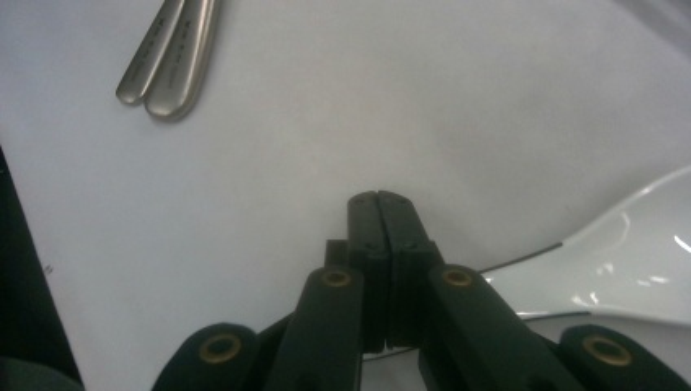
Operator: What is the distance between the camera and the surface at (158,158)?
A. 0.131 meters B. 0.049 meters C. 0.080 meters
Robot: A
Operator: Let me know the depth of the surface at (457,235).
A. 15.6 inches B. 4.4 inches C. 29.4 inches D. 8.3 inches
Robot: B
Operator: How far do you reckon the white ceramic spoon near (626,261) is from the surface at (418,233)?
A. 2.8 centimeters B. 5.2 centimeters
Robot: B
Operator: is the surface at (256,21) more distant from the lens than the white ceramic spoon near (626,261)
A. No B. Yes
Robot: B
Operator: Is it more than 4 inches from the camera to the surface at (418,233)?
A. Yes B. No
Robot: B
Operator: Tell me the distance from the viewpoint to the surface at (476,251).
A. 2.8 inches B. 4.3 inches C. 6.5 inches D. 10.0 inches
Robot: B
